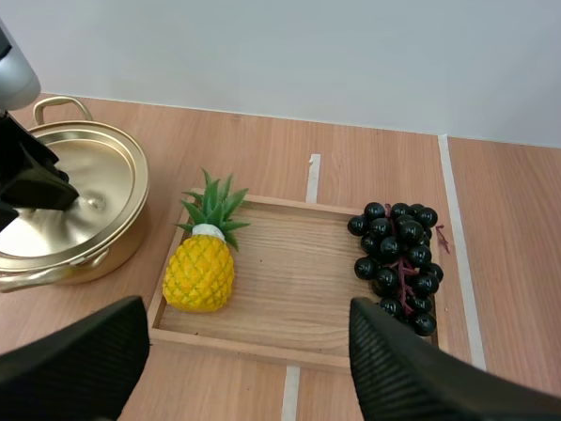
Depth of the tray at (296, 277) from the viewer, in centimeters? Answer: Its depth is about 35.7 centimeters.
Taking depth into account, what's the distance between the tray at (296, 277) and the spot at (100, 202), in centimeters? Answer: About 19.3 centimeters apart.
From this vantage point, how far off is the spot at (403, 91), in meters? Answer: 0.434 meters or so.
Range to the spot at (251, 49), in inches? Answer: Estimated at 16.4 inches.
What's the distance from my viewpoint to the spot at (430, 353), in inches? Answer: Around 3.0 inches.
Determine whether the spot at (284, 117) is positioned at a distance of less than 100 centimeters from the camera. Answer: Yes
